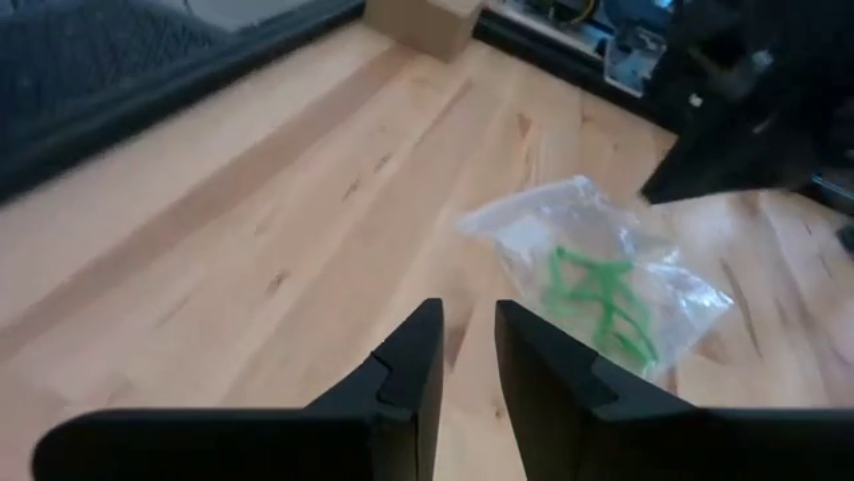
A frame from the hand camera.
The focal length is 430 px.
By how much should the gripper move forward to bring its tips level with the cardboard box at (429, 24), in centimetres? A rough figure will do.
40
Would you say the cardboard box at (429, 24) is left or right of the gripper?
left
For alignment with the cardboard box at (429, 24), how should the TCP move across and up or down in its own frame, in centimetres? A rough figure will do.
1 left, 12 up
